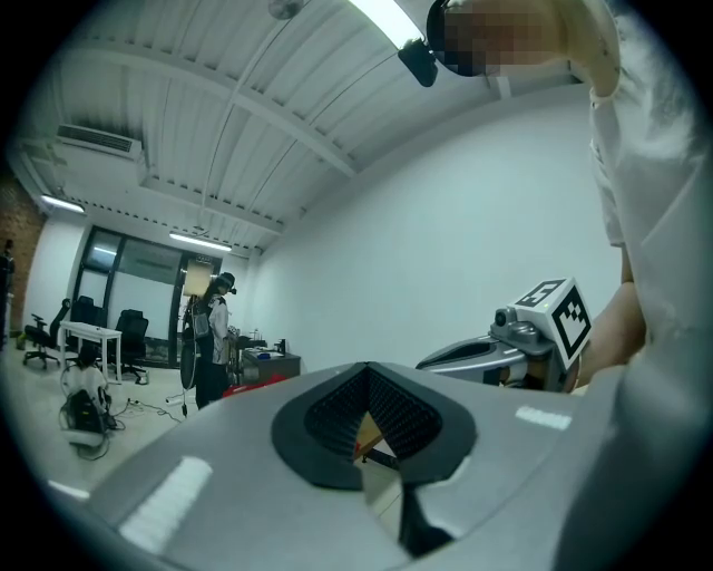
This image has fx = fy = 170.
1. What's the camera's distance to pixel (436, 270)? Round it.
Roughly 103 centimetres.
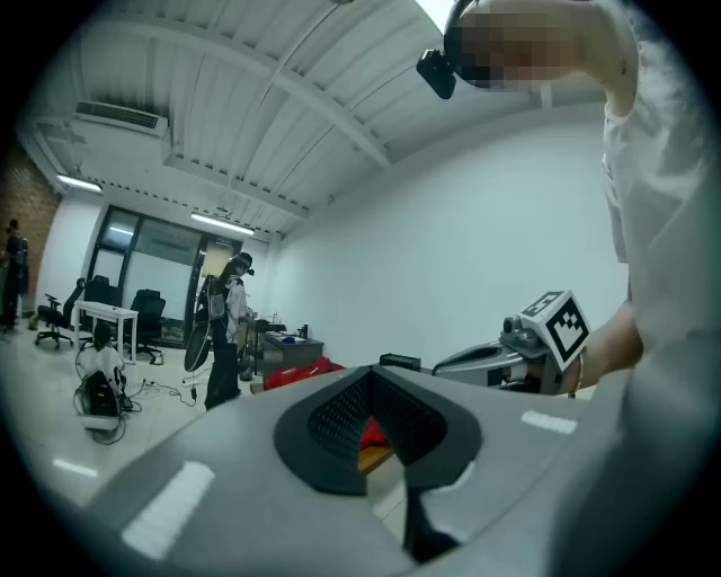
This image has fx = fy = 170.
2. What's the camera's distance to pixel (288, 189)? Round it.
Roughly 240 centimetres.
